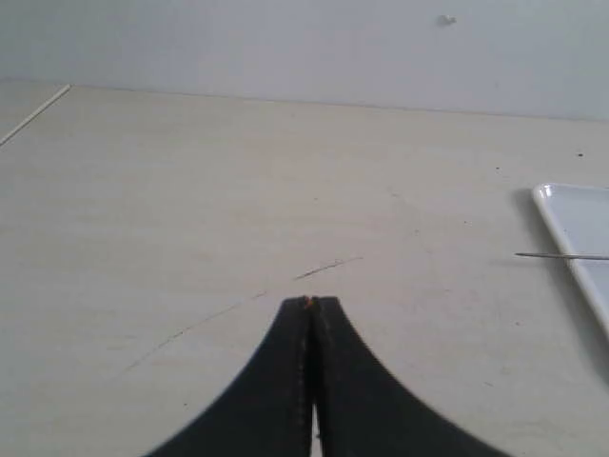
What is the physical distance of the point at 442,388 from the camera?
0.994 feet

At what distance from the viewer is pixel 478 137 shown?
2.015ft

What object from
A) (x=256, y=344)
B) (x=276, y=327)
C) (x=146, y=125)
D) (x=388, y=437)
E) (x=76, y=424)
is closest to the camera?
(x=388, y=437)

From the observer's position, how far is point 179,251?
39.9 centimetres

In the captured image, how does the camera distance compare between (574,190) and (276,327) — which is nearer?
(276,327)

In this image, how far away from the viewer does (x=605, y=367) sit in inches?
12.73

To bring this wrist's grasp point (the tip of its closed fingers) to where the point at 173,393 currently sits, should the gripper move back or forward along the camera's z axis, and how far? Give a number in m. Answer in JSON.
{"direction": "forward", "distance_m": 0.172}

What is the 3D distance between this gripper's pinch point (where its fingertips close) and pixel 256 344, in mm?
217

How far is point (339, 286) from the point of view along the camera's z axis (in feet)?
1.229

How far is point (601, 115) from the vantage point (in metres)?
0.676

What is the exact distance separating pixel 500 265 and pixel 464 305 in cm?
6.5

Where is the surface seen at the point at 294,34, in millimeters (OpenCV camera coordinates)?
(-11, -229, 624)

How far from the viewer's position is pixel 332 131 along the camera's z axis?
1.994 feet

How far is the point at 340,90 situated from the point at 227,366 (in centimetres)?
46.2

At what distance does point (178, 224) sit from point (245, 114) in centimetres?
25.3

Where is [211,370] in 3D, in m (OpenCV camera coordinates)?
(-0.059, 0.106, 0.305)

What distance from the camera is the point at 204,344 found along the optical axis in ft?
1.057

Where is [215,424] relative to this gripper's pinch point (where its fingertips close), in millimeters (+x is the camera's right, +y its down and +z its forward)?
(-14, -1, -53)

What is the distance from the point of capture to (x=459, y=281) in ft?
1.265

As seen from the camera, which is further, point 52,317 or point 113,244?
point 113,244

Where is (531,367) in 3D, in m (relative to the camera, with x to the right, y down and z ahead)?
(0.155, 0.108, 0.320)

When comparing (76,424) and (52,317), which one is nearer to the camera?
(76,424)

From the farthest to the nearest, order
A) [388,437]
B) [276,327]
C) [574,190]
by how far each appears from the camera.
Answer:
[574,190]
[276,327]
[388,437]

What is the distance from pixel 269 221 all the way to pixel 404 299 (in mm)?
146

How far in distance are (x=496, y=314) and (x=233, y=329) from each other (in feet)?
0.648

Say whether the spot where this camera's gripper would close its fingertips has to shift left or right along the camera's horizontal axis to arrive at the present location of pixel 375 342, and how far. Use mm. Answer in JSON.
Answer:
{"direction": "right", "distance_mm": 49}

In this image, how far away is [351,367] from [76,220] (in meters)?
0.406
